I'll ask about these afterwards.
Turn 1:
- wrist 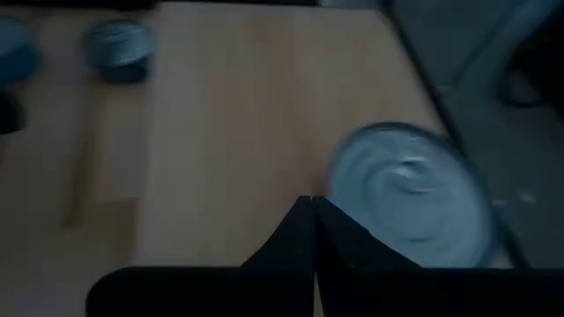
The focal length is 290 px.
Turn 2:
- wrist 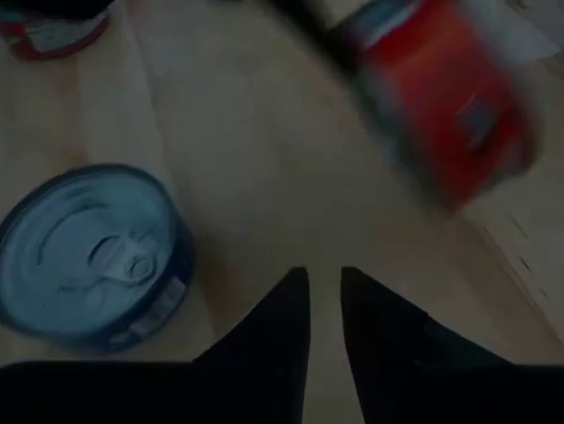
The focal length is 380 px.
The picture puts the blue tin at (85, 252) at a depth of 16.7 centimeters.
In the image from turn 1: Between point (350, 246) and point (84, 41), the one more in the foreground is point (350, 246).
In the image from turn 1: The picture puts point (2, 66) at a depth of 31.6 centimeters.
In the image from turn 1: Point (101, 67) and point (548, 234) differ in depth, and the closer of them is point (101, 67).
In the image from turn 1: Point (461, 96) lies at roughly 136.2 centimeters from the camera.
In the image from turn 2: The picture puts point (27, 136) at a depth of 25.1 centimeters.
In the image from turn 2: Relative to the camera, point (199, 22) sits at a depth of 30.3 centimeters.
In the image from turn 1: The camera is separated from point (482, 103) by 135.1 centimeters.
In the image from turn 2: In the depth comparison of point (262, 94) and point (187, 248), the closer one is point (187, 248).
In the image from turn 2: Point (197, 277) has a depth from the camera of 18.8 centimeters.
